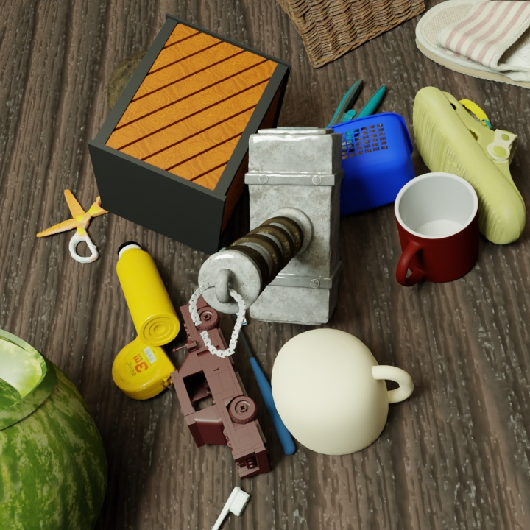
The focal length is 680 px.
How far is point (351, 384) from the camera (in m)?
0.534
